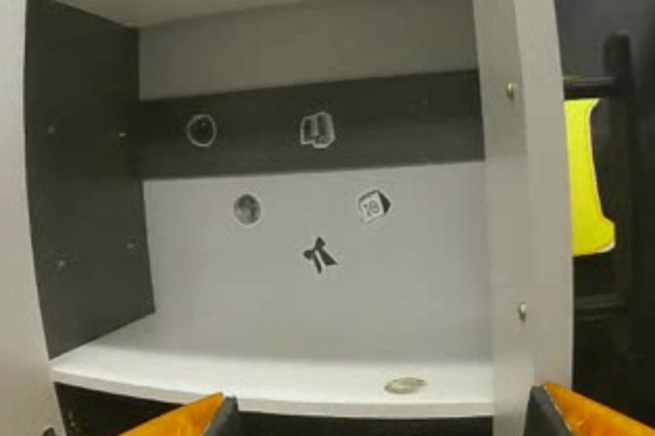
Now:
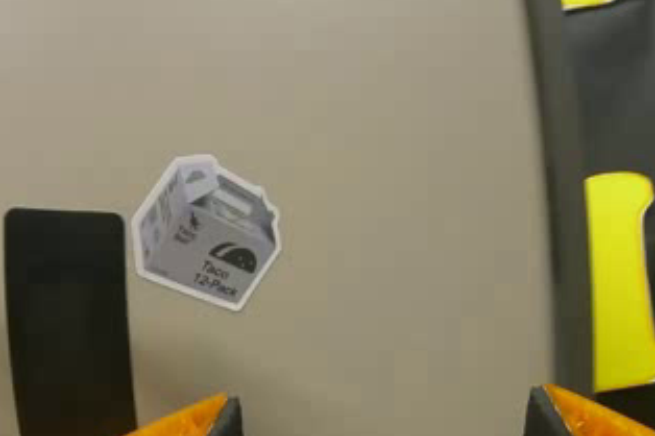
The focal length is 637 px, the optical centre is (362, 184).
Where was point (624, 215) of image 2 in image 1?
[576, 114]
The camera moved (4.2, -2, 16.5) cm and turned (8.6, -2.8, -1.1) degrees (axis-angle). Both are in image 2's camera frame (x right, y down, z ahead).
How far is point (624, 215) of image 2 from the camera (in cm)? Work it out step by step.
Same point in image 1: (576, 114)
Lens distortion: too large to triangulate
Depth ≈ 72.3 cm
